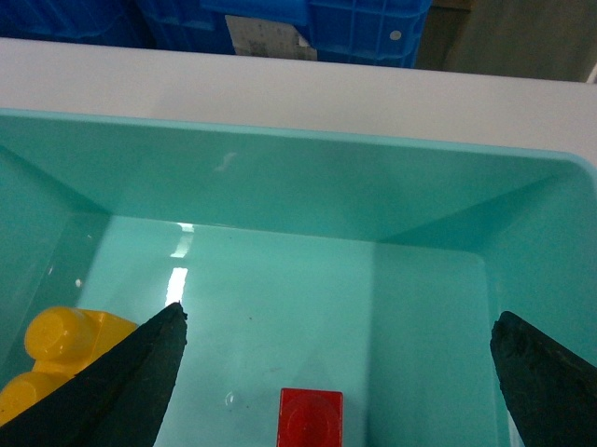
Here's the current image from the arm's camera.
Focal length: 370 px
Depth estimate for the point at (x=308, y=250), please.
The depth is 250 mm.
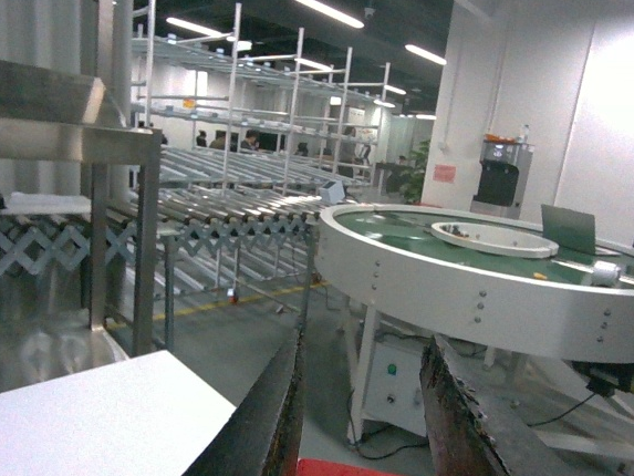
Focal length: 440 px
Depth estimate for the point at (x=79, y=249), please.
The depth is 1648 mm.
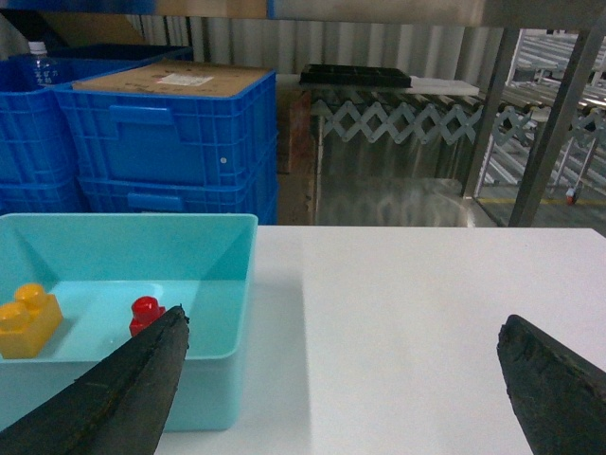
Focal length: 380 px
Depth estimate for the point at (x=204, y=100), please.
The depth is 607 mm.
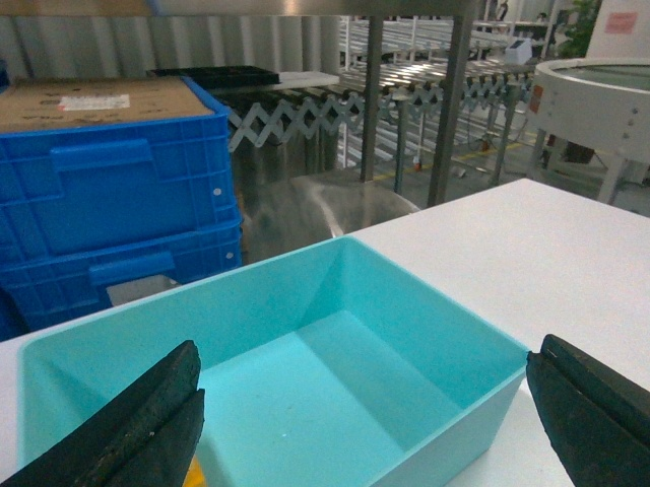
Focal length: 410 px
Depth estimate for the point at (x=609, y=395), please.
The depth is 80 mm.
